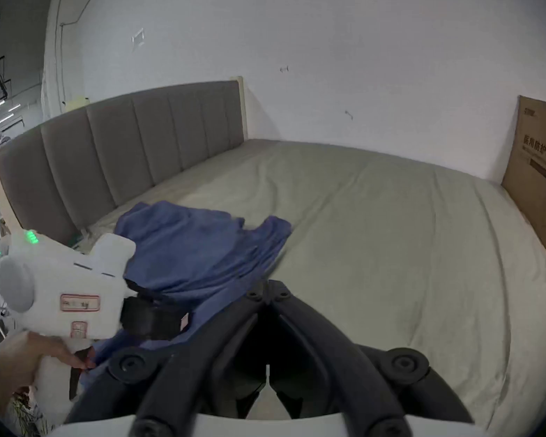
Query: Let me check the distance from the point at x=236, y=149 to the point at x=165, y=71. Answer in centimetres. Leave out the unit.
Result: 100.2
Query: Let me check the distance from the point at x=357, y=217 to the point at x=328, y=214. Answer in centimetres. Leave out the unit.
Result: 6.8
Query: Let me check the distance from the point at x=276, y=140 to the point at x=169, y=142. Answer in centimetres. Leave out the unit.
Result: 57.4
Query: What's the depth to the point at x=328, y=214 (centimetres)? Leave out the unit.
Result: 44.8
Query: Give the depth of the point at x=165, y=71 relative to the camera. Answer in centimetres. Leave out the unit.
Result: 106.8
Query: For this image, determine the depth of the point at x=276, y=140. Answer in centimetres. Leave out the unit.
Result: 101.9
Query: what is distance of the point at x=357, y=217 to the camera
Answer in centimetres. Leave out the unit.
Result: 43.1
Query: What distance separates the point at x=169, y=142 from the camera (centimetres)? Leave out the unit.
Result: 64.6
